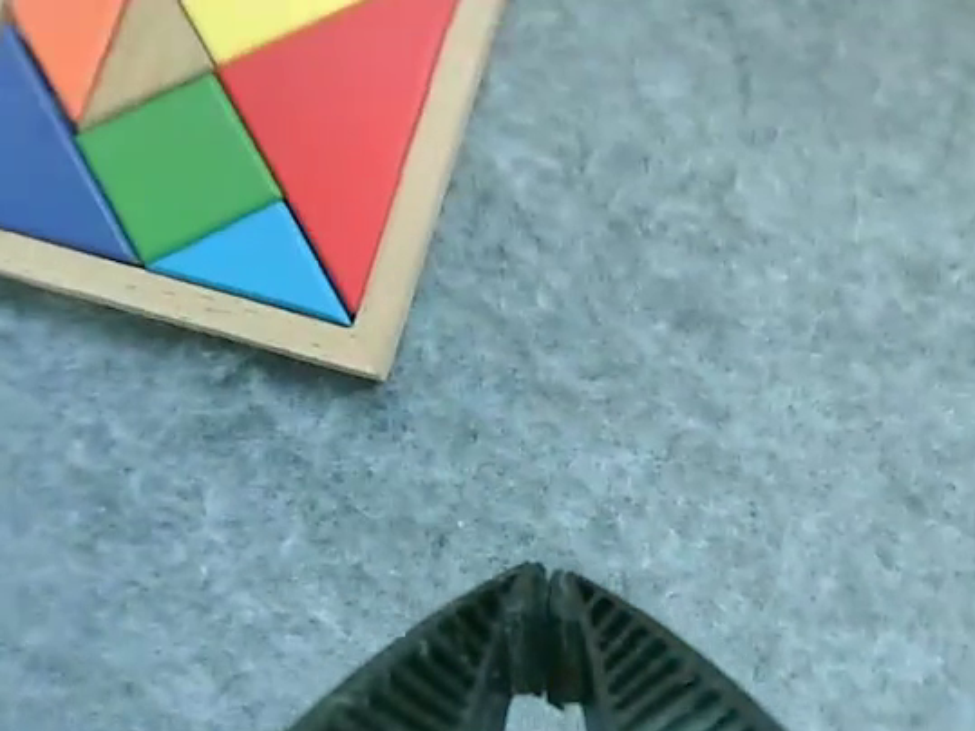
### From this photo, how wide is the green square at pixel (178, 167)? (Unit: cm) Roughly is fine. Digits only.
3

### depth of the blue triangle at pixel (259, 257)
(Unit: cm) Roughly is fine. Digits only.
19

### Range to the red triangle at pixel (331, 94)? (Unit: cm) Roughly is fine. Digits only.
20

